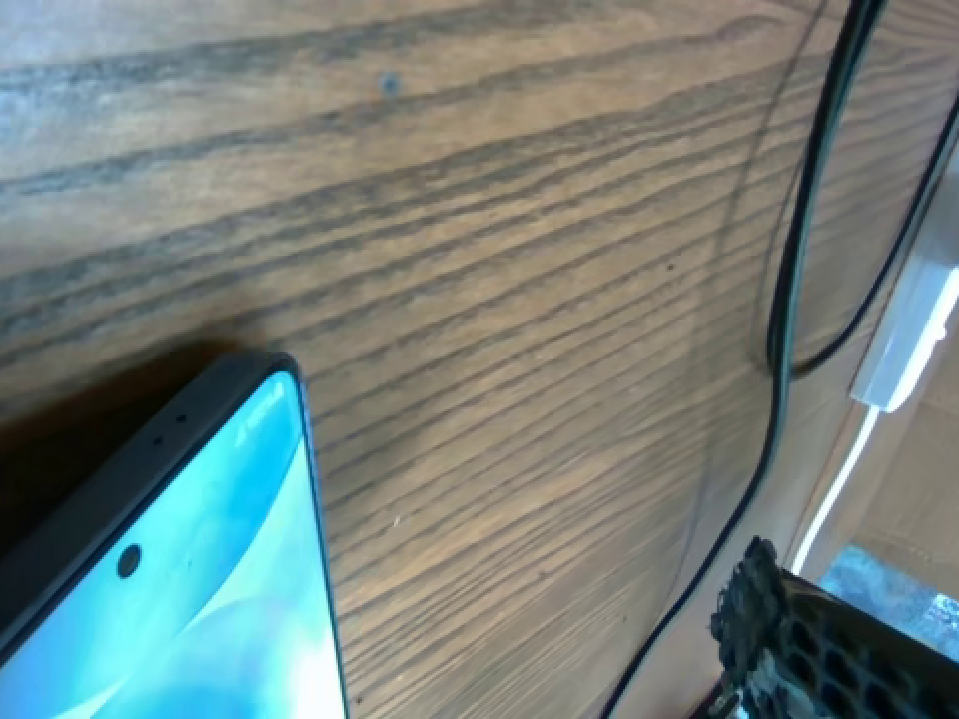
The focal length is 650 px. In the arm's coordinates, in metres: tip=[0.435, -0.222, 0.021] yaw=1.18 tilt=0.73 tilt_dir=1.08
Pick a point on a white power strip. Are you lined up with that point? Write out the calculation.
White power strip: at (956, 222)
Where the gripper would land, going straight down: (336, 512)
Error right in the picture ≈ 0.412 m
Error up in the picture ≈ -0.035 m, after correcting for the viewing angle (in raw pixels, the point is above the landing spot)
Picture right, in the arm's axes = (cos(yaw), sin(yaw)) = (cos(1.18), sin(1.18)) = (0.381, 0.925)
Picture up, in the arm's axes = (-sin(yaw), cos(yaw)) = (-0.925, 0.381)
Move = error right · picture right + error up · picture up = 0.412 · (0.381, 0.925) + (-0.035) · (-0.925, 0.381) = (0.189, 0.368) m
New position = tip + move = (0.435, -0.222) + (0.189, 0.368) = (0.624, 0.146) m
Distance to move = √(0.189² + 0.368²) = 0.414 m
Lined up (within 0.02 m)? 0.414 ≥ 0.02, so no
